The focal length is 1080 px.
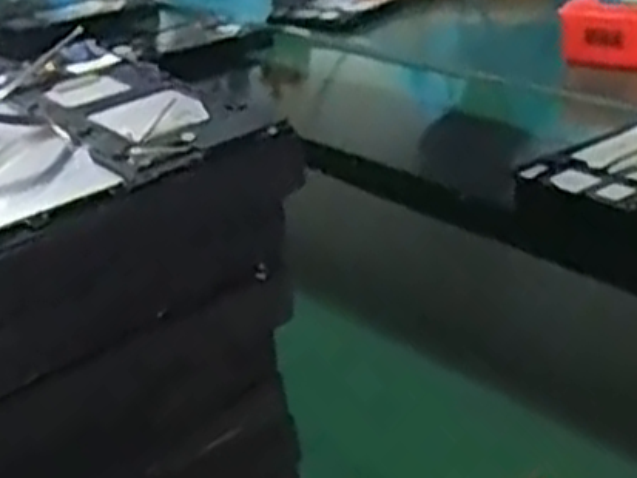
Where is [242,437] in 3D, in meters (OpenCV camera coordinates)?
(-0.031, 0.080, 0.436)

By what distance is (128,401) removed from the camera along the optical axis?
38.2cm

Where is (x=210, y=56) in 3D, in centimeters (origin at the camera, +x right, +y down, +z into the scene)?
(-15.8, -26.8, 157.6)

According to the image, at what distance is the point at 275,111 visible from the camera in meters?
1.932

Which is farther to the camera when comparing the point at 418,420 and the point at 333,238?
the point at 333,238

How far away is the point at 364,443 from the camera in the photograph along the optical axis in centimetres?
60.7

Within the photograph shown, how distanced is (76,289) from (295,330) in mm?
280

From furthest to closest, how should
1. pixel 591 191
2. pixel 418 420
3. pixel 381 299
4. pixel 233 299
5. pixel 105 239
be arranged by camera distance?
1. pixel 381 299
2. pixel 591 191
3. pixel 418 420
4. pixel 233 299
5. pixel 105 239

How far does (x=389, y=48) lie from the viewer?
5.669 feet

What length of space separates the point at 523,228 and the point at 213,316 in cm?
62.2

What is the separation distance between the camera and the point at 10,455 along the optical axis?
1.161 ft

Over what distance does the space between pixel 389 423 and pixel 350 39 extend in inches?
44.89

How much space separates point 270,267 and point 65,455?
99 mm

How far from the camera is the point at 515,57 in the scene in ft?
5.797

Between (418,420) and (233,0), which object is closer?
(418,420)

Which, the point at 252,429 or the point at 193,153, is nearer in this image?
the point at 193,153

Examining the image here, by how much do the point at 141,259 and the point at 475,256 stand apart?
67.0cm

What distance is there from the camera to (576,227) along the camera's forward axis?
94.6cm

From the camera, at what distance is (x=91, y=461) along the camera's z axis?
383 mm

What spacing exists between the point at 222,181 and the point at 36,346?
0.275 feet

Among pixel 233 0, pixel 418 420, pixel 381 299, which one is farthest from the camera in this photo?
pixel 233 0

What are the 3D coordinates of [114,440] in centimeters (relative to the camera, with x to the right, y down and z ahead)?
(-7.3, 7.2, 38.5)

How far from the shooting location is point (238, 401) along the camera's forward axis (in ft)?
1.393
